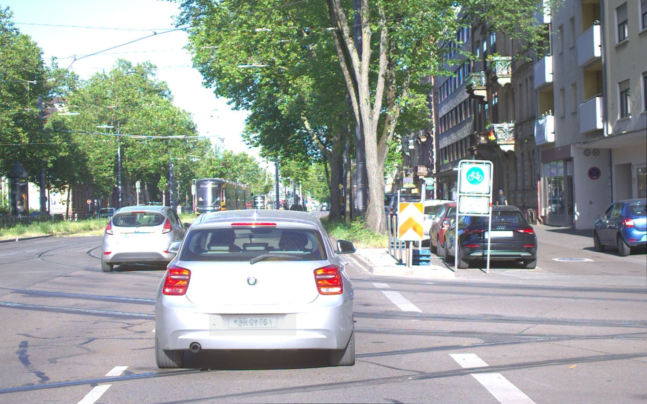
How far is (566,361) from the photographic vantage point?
1057 cm

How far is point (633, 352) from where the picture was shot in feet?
36.7

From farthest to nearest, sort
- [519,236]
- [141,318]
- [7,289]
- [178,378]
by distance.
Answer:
[519,236] > [7,289] > [141,318] > [178,378]

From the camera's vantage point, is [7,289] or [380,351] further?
[7,289]

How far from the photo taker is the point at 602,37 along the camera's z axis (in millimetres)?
44776

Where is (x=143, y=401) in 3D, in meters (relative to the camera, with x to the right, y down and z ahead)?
(-1.36, 1.54, 8.78)

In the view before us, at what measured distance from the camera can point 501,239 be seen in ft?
83.1

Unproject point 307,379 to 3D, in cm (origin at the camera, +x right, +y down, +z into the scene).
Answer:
(-12, 152, 972)

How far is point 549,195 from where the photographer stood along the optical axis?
5754 cm

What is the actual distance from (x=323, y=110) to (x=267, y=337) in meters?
52.8

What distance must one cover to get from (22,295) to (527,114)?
159 ft

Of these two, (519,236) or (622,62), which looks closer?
(519,236)

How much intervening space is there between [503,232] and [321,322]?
1686 centimetres

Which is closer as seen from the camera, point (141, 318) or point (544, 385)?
point (544, 385)

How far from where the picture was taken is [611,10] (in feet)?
157

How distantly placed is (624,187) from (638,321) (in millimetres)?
30452

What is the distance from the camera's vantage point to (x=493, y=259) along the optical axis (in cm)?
2600

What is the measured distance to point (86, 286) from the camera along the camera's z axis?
67.1 ft

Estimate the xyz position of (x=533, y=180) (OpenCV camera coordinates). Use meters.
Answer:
(11.73, -0.94, 63.70)

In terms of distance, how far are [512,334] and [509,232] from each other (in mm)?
12887

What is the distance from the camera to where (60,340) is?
12.5m

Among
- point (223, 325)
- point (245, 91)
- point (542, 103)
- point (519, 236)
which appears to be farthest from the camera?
point (245, 91)

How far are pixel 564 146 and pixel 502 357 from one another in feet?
145
